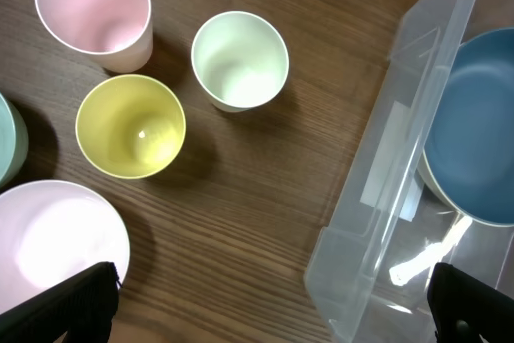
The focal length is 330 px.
If a plan requires the pink cup at [93, 13] to be right of the gripper in the camera view, is that requirement met?
No.
Which half of the photo should I crop off to keep the part of the container at [378, 252], left or right?
Left.
To get the pink cup at [93, 13] more centred, should the arm rotate the camera a bit right?
No.
